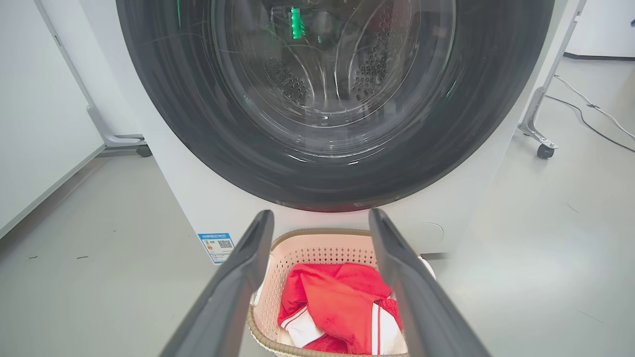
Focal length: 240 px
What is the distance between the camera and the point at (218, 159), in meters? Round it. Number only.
0.36
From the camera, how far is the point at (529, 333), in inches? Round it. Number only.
19
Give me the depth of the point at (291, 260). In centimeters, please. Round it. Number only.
47
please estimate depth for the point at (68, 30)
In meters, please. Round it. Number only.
0.75
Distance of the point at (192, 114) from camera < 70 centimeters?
Yes
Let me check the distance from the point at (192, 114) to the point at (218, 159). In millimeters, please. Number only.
71
